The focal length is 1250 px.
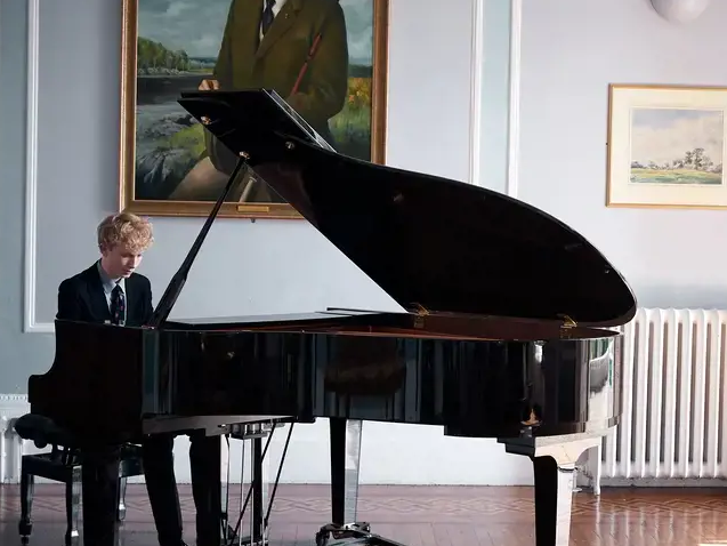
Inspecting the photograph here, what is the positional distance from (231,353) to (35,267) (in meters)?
2.36

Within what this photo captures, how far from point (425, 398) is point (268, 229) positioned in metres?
2.37

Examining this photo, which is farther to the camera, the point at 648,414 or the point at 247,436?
the point at 648,414

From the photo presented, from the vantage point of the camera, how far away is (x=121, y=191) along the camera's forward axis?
5603mm

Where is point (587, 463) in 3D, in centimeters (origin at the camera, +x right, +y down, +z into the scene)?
(100, 85, 554)

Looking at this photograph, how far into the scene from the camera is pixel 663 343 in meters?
5.50

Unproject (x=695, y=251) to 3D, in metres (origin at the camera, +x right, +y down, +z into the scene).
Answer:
(1.54, -0.10, 5.69)

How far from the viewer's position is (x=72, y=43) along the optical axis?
18.4 ft

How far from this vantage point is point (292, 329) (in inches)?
164

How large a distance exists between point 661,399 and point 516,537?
3.86ft

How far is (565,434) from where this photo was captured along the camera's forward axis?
3478 millimetres

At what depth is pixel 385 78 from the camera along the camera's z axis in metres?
5.58

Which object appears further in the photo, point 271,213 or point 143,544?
point 271,213

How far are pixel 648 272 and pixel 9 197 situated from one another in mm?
2904

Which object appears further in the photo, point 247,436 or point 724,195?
point 724,195

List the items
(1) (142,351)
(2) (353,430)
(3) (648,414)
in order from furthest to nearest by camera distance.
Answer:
(3) (648,414)
(2) (353,430)
(1) (142,351)

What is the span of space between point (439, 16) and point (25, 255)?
2.13 meters

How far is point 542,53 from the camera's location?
5.66 meters

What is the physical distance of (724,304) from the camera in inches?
225

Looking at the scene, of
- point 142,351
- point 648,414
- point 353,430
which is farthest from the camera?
point 648,414

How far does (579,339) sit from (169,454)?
147 cm

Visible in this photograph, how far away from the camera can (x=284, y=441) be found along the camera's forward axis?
5.83 meters

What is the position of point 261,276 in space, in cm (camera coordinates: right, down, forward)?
(-46, 2, 568)
